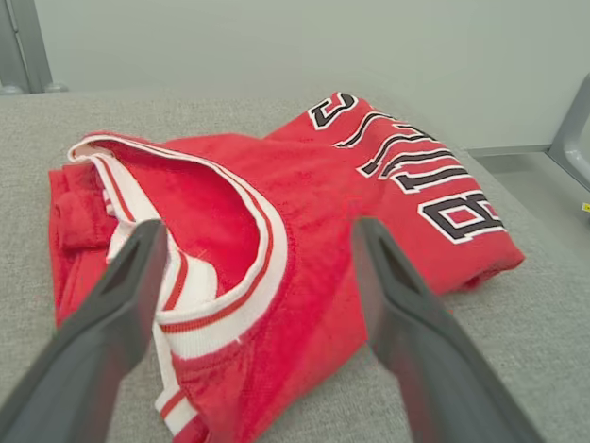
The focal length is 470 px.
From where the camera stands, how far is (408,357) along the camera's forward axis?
3.11 inches

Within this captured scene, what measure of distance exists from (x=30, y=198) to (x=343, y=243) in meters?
0.179

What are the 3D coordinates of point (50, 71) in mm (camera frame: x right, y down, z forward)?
(-355, -218, 625)

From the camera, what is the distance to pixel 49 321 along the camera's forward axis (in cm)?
19.7

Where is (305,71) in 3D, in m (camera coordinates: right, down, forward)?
(0.016, -0.240, 0.736)

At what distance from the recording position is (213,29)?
0.651 m

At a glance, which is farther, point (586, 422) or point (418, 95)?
point (418, 95)

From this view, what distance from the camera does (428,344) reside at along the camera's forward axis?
0.255ft

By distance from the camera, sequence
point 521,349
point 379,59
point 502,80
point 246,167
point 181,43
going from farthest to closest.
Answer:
point 502,80 → point 379,59 → point 181,43 → point 246,167 → point 521,349

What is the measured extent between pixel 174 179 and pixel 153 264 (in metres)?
0.159

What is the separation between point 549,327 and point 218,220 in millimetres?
170

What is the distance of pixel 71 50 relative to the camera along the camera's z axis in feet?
2.011

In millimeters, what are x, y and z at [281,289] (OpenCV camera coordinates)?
(-6, 29, 201)

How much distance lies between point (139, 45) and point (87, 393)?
2.177ft

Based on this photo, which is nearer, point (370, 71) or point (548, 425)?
point (548, 425)

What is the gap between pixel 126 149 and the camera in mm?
248

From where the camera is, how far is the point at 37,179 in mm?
267

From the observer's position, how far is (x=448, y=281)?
0.222 metres

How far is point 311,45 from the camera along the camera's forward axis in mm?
713

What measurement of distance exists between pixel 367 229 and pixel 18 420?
0.239 feet

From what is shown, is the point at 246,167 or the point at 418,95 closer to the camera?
the point at 246,167

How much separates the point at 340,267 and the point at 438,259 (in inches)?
1.83

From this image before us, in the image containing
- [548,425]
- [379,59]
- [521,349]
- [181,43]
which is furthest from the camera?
[379,59]
